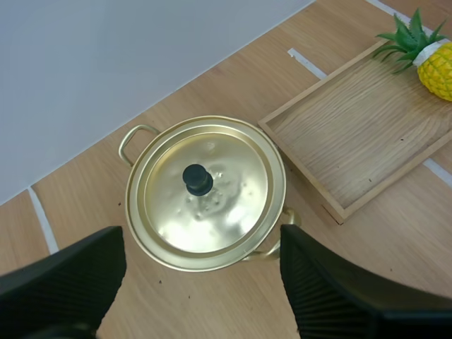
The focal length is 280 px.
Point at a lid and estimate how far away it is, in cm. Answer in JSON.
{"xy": [226, 212], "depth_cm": 26.7}
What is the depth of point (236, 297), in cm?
30.2
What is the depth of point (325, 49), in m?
0.421
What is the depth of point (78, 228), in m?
0.369
